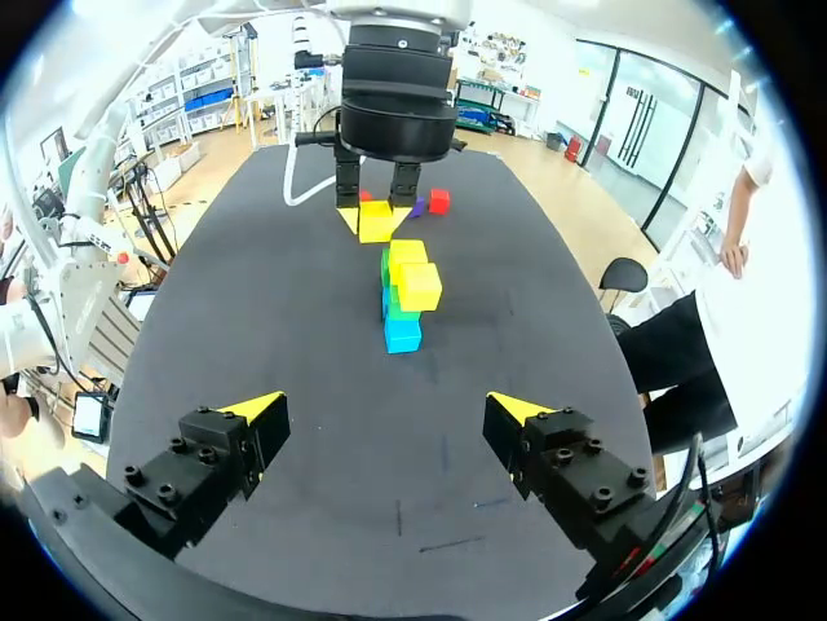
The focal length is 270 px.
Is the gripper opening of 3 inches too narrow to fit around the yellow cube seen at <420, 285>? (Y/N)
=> N
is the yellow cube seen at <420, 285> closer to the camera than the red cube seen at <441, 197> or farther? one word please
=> closer
